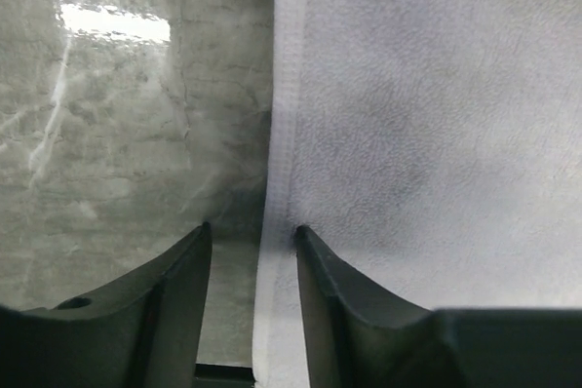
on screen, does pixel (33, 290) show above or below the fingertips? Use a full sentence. Pixel (33, 290) appears below the fingertips in the image.
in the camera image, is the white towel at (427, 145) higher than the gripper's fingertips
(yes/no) Yes.
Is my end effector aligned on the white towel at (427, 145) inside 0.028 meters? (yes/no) No
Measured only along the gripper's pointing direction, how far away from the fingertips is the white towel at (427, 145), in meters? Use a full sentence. Counting only the direction the gripper points, the white towel at (427, 145) is ahead of the jaw tips by 0.012 meters.
